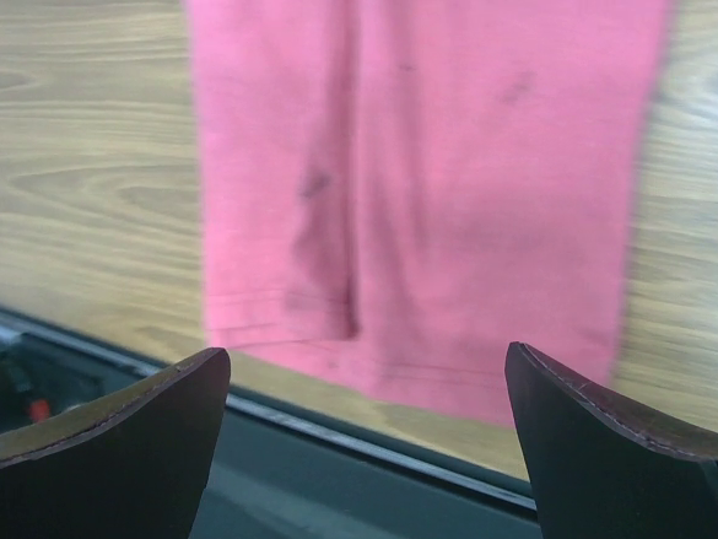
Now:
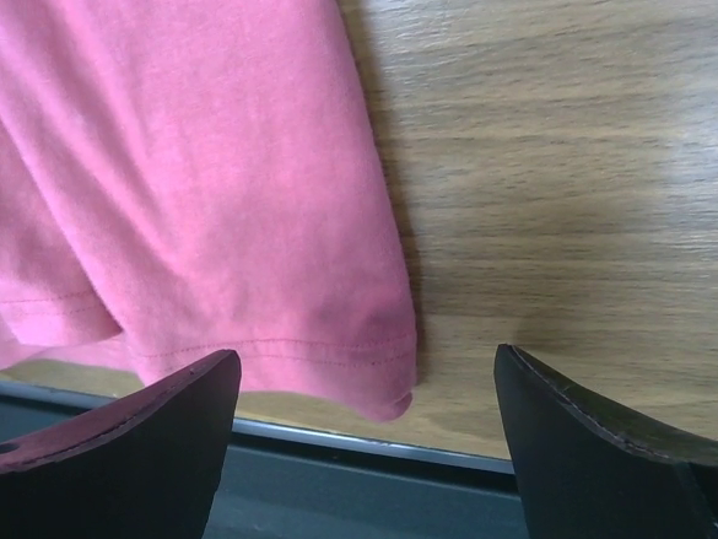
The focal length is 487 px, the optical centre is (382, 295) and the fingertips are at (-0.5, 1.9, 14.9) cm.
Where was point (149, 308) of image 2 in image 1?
[392, 325]
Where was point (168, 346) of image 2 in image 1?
[396, 359]
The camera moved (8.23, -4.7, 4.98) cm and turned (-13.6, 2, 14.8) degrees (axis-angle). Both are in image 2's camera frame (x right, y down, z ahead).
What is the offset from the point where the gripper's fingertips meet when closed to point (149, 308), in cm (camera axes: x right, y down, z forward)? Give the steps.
In image 1: (392, 325)
Lens distortion: small
Without the rotation = (392, 325) rotated by (13.6, -2, -14.8) degrees = (368, 208)
Disparity in x = 368 - 149 = 219 px
Pixels from centre = 368 - 382 = -14 px
Depth = (focal length · move right - pixels from centre · move ahead) / disparity = (487 · 8.23 - (-14) · 4.98) / 219 = (4008.01 - (-69.72)) / 219 = 4077.73 / 219 = 18.6 cm
Right of the camera = (x - centre x) · depth / focal length = (149 - 382) · 18.6 / 487 = -8.9 cm
Down from the camera = (y - centre y) · depth / focal length = (308 - 295) · 18.6 / 487 = 0.5 cm
Offset = (right, down, depth) - fingertips = (-8.9, 0.5, 18.6) - (-0.5, 1.9, 14.9) = (-8.4, -1.4, 3.7) cm
Would the fingertips close on that exact spot? no
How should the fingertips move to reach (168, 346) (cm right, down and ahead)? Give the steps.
In image 1: (396, 359)
Lens distortion: small
Without the rotation = (396, 359) rotated by (13.6, -2, -14.8) degrees = (380, 241)
Disparity in x = 380 - 168 = 212 px
Pixels from centre = 380 - 382 = -2 px
Depth = (focal length · move right - pixels from centre · move ahead) / disparity = (487 · 8.23 - (-2) · 4.98) / 212 = (4008.01 - (-9.96)) / 212 = 4017.97 / 212 = 19.0 cm
Right of the camera = (x - centre x) · depth / focal length = (168 - 382) · 19.0 / 487 = -8.3 cm
Down from the camera = (y - centre y) · depth / focal length = (346 - 295) · 19.0 / 487 = 2.0 cm
Offset = (right, down, depth) - fingertips = (-8.3, 2.0, 19.0) - (-0.5, 1.9, 14.9) = (-7.8, 0.1, 4.1) cm
Would the fingertips close on that exact spot? no
